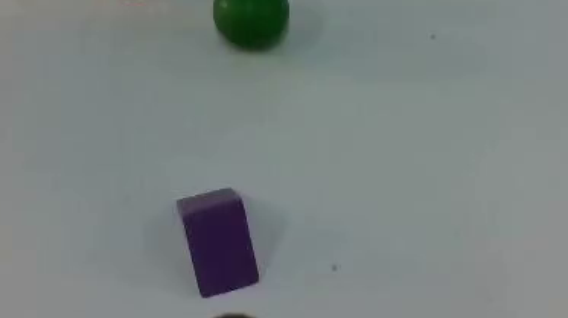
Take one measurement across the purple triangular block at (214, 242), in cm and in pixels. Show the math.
Real size: about 2.9 cm
Edge pixels: (189, 250), (250, 233)
Size in the image = sqrt((250 - 189)^2 + (250 - 233)^2) = 63 px
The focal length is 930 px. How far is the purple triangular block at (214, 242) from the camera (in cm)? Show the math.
Distance = focal length * real size / size in the image = 930 * 2.9 / 63 = 42.8 cm
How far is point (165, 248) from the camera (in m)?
0.450
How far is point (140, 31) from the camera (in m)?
0.549
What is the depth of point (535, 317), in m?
0.425
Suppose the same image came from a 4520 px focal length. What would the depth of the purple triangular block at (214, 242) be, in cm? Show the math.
Distance = focal length * real size / size in the image = 4520 * 2.9 / 63 = 208.1 cm
